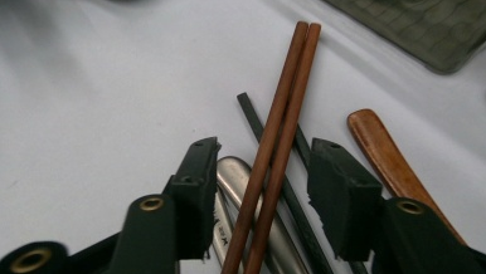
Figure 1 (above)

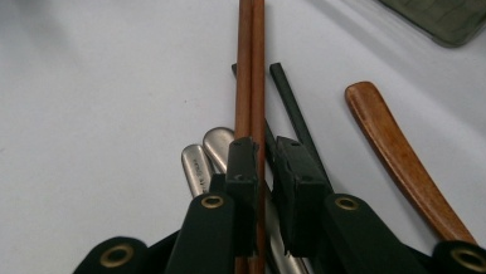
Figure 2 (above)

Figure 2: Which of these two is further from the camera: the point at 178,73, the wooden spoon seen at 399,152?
the point at 178,73
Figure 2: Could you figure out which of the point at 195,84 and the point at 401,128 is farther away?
the point at 195,84
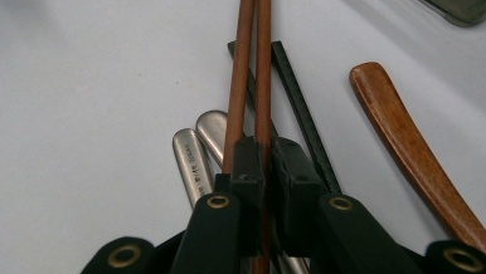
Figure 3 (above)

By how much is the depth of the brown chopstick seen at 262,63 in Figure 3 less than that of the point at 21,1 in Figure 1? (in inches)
4.6 in
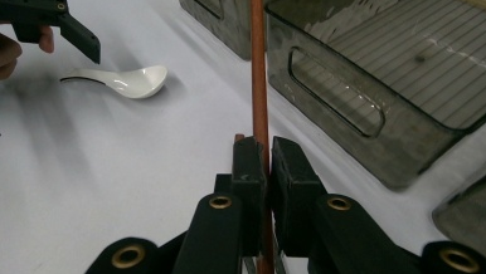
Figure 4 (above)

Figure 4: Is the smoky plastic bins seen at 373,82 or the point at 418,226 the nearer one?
the smoky plastic bins seen at 373,82
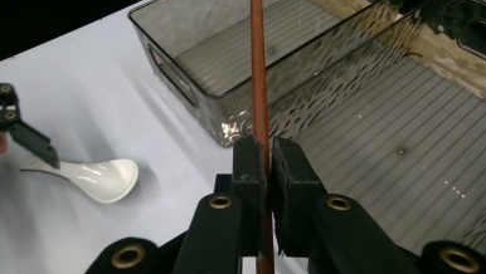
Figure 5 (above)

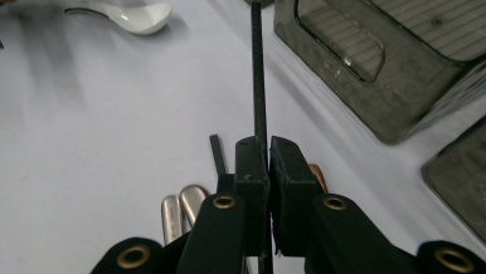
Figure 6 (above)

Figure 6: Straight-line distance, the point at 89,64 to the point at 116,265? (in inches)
about 9.6 in
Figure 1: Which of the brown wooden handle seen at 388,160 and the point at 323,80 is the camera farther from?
the point at 323,80
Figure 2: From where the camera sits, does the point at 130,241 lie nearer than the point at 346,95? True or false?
true
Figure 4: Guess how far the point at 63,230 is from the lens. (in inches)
about 7.8 in
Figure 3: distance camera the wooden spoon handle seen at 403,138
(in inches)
about 4.5 in
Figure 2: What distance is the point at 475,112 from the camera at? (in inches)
about 5.3 in
